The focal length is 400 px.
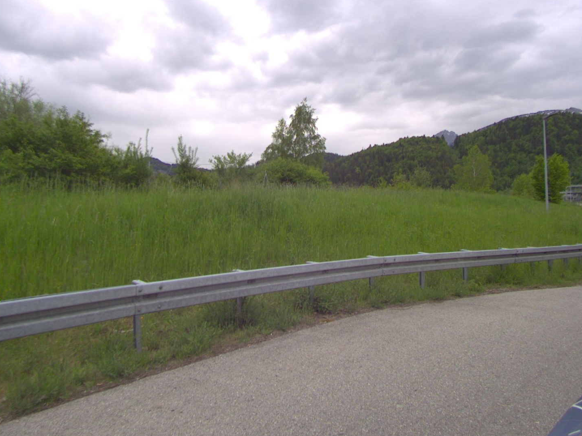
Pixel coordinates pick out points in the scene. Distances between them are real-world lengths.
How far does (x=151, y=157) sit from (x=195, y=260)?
8723 millimetres

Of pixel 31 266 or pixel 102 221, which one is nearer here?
pixel 31 266

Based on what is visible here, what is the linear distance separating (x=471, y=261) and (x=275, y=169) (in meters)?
16.7

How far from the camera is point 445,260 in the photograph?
24.6 feet

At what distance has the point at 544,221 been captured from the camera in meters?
17.3

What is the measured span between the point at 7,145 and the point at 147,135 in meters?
4.43

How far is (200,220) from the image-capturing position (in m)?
8.93

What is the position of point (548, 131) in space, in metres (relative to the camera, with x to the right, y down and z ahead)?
(15.38, -5.06, 25.27)

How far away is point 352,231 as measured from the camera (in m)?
10.5

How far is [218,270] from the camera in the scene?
24.0ft

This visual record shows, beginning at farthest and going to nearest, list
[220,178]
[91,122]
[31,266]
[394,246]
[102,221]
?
1. [220,178]
2. [91,122]
3. [394,246]
4. [102,221]
5. [31,266]

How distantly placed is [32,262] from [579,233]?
60.9 feet

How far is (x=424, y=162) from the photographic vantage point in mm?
42323

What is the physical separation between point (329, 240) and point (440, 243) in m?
3.41

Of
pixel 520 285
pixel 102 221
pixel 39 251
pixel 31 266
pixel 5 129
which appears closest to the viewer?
pixel 31 266

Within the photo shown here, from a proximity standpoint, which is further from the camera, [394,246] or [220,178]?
[220,178]

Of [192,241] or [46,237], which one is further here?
[192,241]

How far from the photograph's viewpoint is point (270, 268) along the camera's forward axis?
7.80 meters

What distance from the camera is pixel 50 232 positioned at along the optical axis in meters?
6.68

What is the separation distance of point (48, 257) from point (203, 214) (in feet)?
12.9

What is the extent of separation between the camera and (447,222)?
44.8ft

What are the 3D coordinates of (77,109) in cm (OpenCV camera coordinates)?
(-656, -321, 1185)

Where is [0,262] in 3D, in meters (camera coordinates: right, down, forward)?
(-4.19, 0.62, 5.54)
